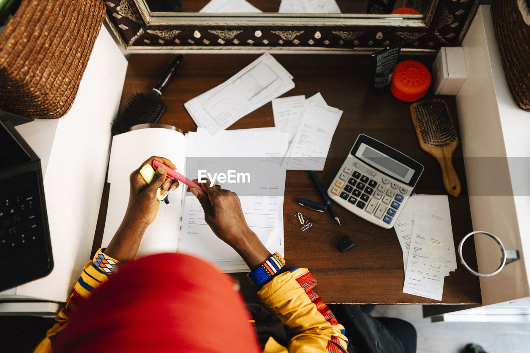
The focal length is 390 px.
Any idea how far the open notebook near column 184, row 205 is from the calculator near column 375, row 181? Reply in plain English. distance from the open notebook near column 184, row 205 to the calculator near column 375, row 181 is roughly 0.418m
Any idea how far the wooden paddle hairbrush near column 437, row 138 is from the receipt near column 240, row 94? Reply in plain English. distance from the wooden paddle hairbrush near column 437, row 138 to the receipt near column 240, row 94 is roughly 0.464m
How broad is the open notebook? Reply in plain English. The width of the open notebook is 0.377m.
